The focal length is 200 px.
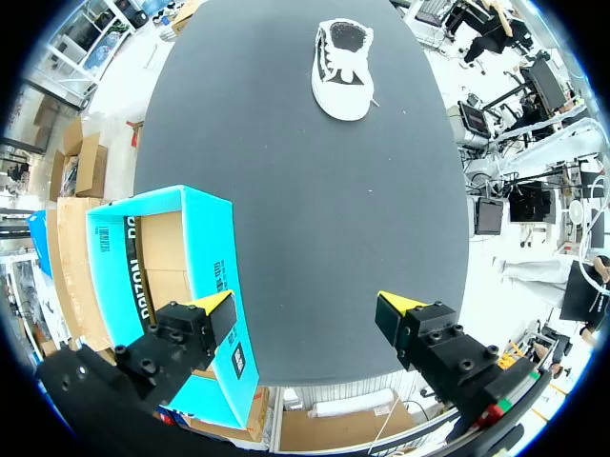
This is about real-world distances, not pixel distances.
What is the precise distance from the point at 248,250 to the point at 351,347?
0.257 metres

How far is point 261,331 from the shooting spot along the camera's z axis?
1.036ft

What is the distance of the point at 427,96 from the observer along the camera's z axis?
316 mm

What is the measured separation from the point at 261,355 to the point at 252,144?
15.11 inches

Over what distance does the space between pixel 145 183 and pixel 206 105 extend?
19.9 cm

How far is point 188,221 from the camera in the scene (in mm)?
170

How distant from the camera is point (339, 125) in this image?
0.313 m

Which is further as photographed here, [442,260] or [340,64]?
[442,260]

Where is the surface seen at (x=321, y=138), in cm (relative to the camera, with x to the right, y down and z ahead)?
(2.4, -14.2, 31.2)

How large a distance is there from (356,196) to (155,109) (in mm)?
476

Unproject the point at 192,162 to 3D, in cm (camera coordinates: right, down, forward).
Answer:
(-20.7, -11.1, 30.8)

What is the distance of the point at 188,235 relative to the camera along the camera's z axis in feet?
0.553

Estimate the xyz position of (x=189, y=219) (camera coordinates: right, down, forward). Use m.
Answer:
(-0.114, -0.005, 0.172)

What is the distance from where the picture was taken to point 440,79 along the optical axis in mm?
1127

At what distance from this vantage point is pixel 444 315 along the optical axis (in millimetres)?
63

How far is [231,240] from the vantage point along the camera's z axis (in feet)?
0.967

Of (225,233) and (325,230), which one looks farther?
(325,230)

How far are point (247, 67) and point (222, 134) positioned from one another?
0.166 metres

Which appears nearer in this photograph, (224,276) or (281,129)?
(224,276)

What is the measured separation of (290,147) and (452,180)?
0.320 m

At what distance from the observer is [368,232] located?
0.316m
